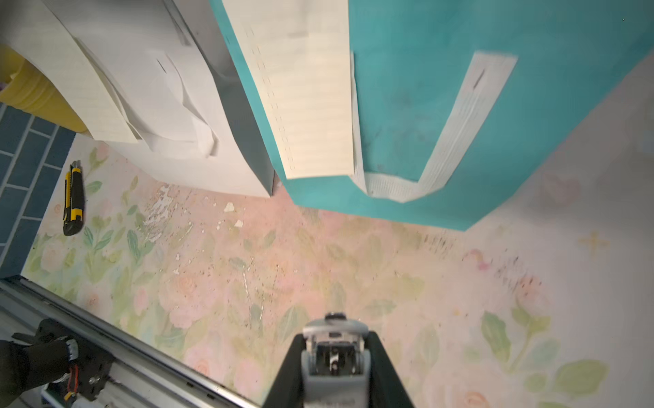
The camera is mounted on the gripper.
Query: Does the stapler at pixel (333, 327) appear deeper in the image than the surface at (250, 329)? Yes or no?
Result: No
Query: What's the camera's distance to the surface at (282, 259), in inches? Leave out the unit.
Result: 14.2
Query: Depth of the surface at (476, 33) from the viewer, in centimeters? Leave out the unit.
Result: 13.1
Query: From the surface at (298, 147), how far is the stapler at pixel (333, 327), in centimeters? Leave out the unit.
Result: 17.6
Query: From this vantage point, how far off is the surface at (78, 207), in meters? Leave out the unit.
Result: 0.494
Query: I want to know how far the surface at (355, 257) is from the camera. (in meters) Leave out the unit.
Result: 0.333
